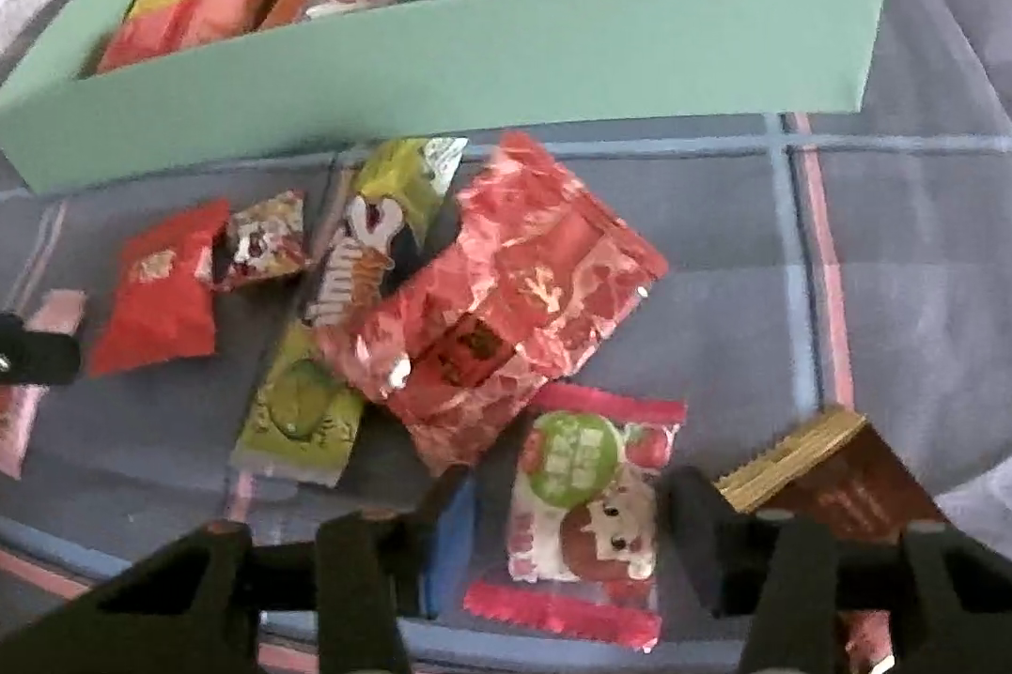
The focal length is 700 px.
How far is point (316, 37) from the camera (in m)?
0.212
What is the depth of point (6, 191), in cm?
28.2
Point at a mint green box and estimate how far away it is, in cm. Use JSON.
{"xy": [662, 45], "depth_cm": 21.6}
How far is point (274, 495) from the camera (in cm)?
17.8
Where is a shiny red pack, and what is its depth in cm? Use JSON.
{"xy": [537, 278], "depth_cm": 17.6}
